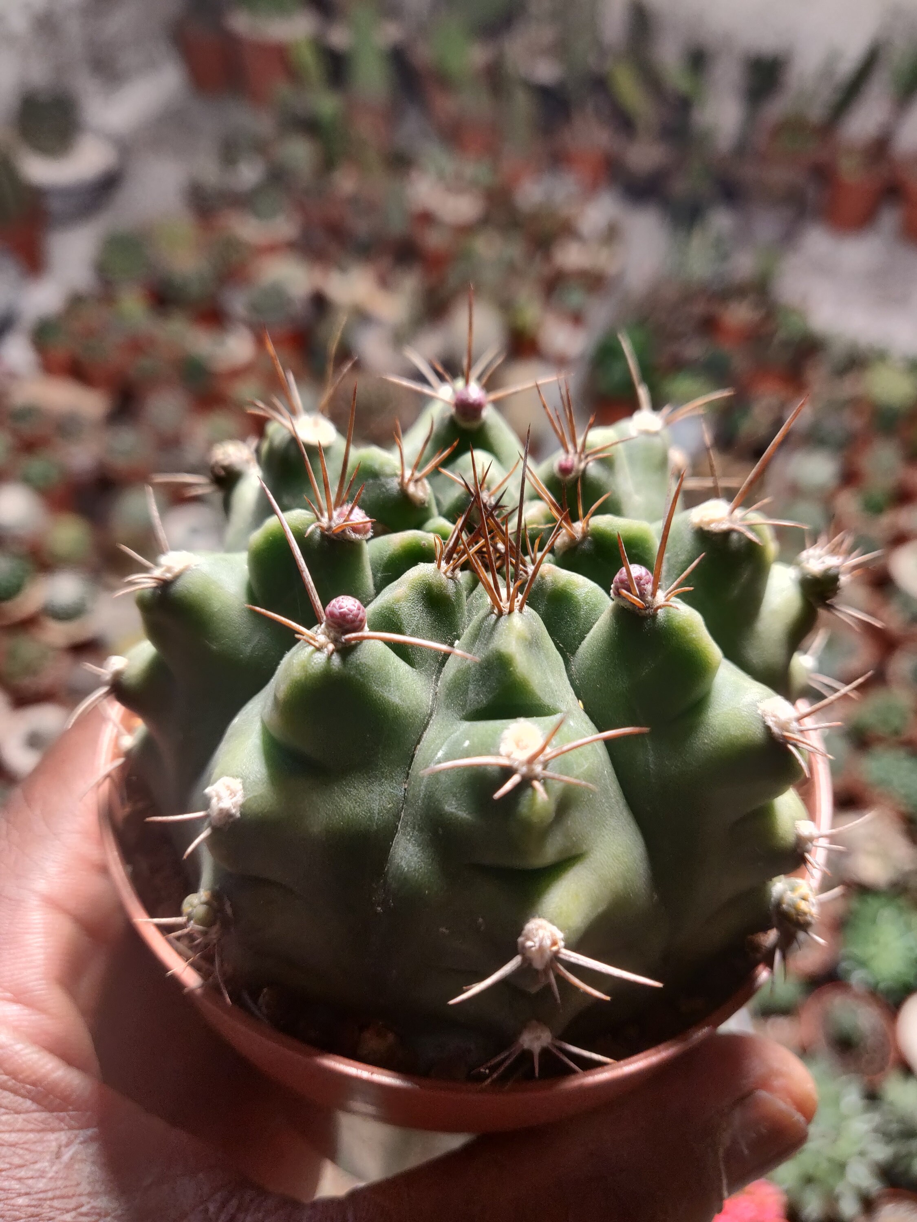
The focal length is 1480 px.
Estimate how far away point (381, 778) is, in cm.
19.4
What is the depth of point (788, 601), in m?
0.214
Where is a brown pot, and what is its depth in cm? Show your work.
Location: (393, 1085)
Edge pixels: (148, 945), (704, 1036)
Size in pixels = sqrt((704 - 148)^2 + (1036 - 945)^2) = 563 px
Real size ≈ 7.8 cm
Depth = focal length * real size / size in pixels = 1480 * 7.8 / 563 = 20.5 cm
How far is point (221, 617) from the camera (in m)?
0.208
